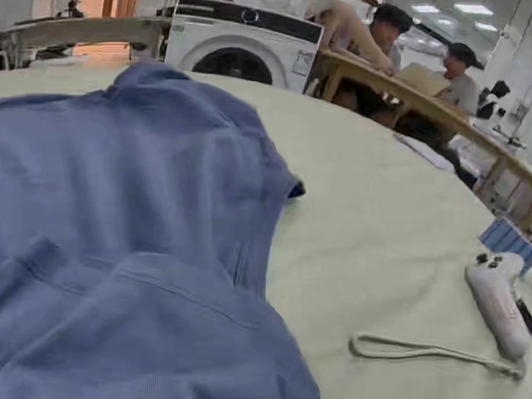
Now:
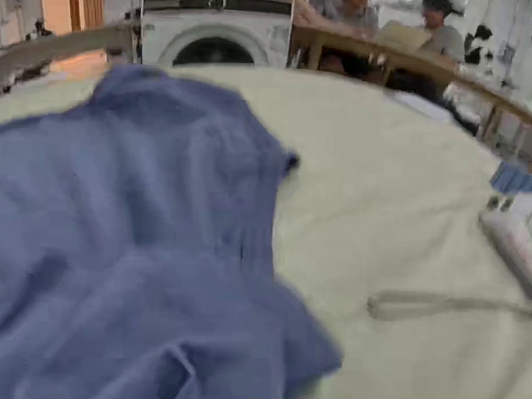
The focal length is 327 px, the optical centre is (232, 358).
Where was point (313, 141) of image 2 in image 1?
[319, 171]
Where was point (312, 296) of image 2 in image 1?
[296, 329]
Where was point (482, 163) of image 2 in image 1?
[476, 218]
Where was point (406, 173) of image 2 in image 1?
[403, 219]
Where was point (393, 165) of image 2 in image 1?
[392, 208]
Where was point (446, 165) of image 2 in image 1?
[442, 216]
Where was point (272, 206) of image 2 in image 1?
[271, 232]
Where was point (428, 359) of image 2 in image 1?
out of view
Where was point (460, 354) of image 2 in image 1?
out of view
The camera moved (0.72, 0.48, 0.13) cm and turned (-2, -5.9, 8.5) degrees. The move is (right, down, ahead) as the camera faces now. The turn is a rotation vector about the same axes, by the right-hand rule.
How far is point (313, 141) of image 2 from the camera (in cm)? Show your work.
Same point in image 1: (319, 171)
Lens distortion: too large to triangulate
Estimated depth ≈ 29.5 cm
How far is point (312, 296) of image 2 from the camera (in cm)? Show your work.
Same point in image 1: (296, 329)
Lens distortion: small
With the camera's turn undone = (296, 329) rotated by (2, 5.9, -8.5) degrees = (326, 305)
Disparity in x = 326 - 312 = 14 px
Pixels from centre = 326 - 232 = 94 px
Depth = (focal length · move right - pixels from centre · move ahead) / disparity = (327 · 0.72 - 94 · 0.13) / 14 = (235.44 - 12.22) / 14 = 223.22 / 14 = 15.9 cm
